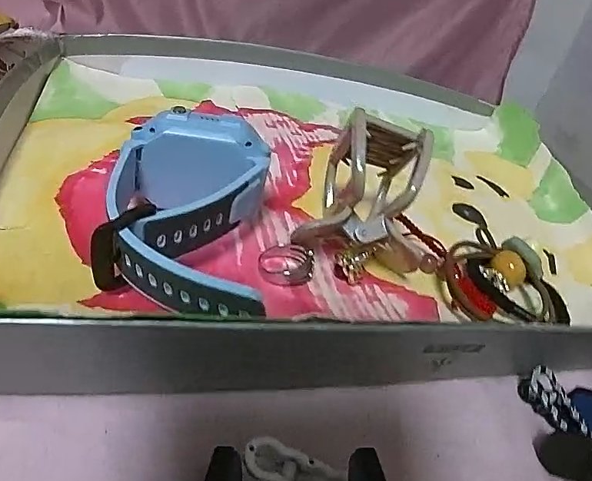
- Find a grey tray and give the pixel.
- column 180, row 357
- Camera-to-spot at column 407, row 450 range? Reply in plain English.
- From where the picture was taken, the spot at column 407, row 450 is about 13.5 cm away.
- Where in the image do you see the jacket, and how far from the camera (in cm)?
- The camera can't see the jacket from here.
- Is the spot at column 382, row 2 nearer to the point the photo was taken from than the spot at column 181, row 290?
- No.
